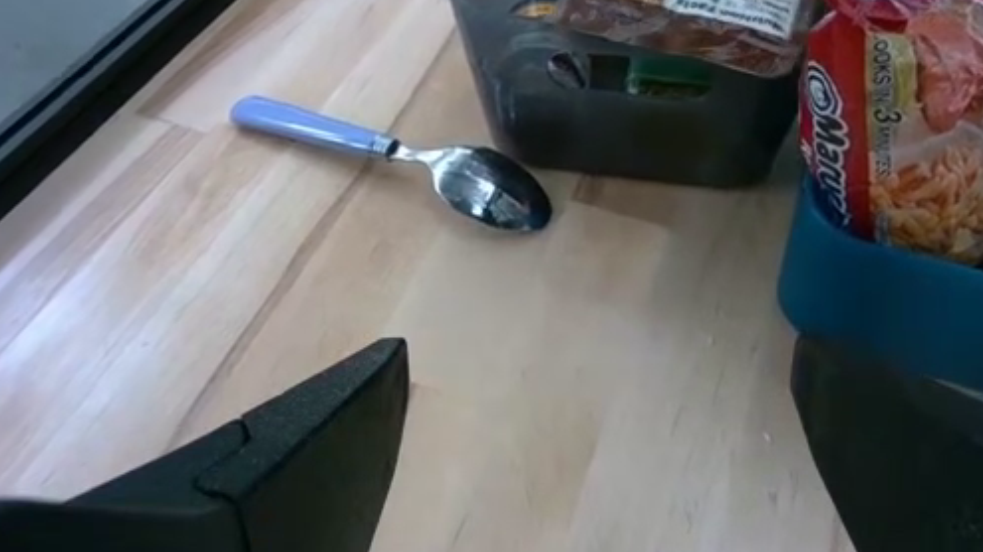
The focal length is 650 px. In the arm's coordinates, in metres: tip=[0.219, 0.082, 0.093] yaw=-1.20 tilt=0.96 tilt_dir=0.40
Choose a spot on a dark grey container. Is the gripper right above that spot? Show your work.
Dark grey container: at (648, 106)
Spot straight below the gripper: (595, 515)
Gap right in the image ~ 0.023 m
Gap up in the image ~ 0.129 m
Image right, in the arm's axes = (cos(yaw), sin(yaw)) = (cos(-1.20), sin(-1.20)) = (0.362, -0.932)
Image up, in the arm's axes = (-sin(yaw), cos(yaw)) = (0.932, 0.362)
Move = gap right * image right + gap up * image up = 0.023 * (0.362, -0.932) + 0.129 * (0.932, 0.362) = (0.129, 0.025) m
Goal = tip + move = (0.219, 0.082) + (0.129, 0.025) = (0.348, 0.107) m
Distance to move = sqrt(0.129**2 + 0.025**2) = 0.131 m
Lined up (within 0.02 m)? 0.131 >= 0.02, so no
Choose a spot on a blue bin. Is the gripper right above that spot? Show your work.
Blue bin: at (936, 324)
Spot straight below the gripper: (595, 515)
Gap right in the image ~ 0.105 m
Gap up in the image ~ 0.046 m
Image right, in the arm's axes = (cos(yaw), sin(yaw)) = (cos(-1.20), sin(-1.20)) = (0.362, -0.932)
Image up, in the arm's axes = (-sin(yaw), cos(yaw)) = (0.932, 0.362)
Move = gap right * image right + gap up * image up = 0.105 * (0.362, -0.932) + 0.046 * (0.932, 0.362) = (0.081, -0.081) m
Goal = tip + move = (0.219, 0.082) + (0.081, -0.081) = (0.300, 0.001) m
Distance to move = sqrt(0.081**2 + (-0.081)**2) = 0.115 m
Lined up (within 0.02 m)? 0.115 >= 0.02, so no
